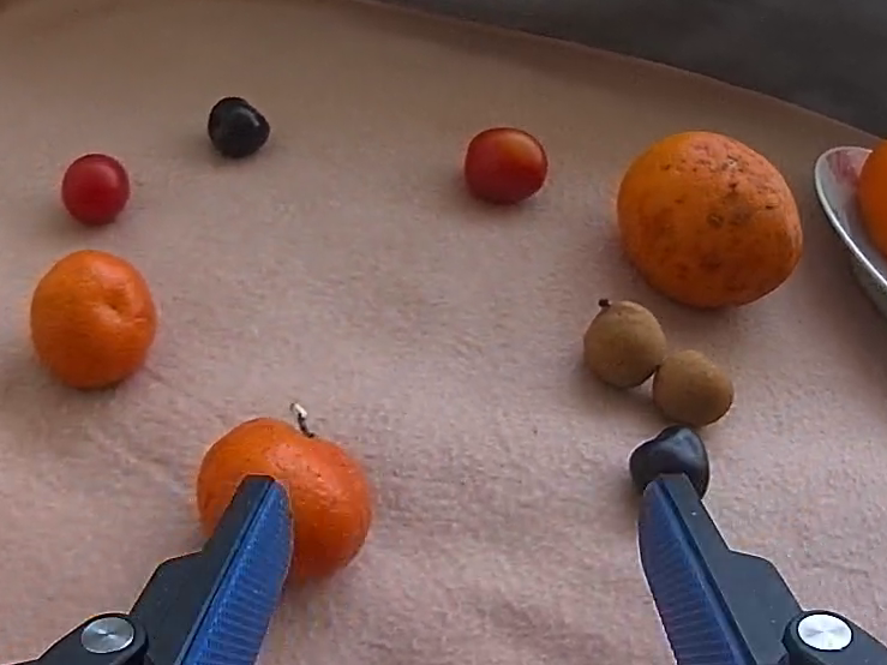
Could you say which is larger in real life, the cherry tomato near x=503, y=159 or the smooth orange near x=709, y=219?
the smooth orange
In the photo, is the smooth orange near x=709, y=219 right or left of the cherry tomato near x=503, y=159?
right
The dark fruit near x=676, y=451 doesn't move. Which way, right or left, does the cherry tomato near x=503, y=159 need to travel in the image to reach it?
right
Tell me whether the cherry tomato near x=503, y=159 needs to go down or up in the image to reach the dark fruit near x=676, y=451.
down
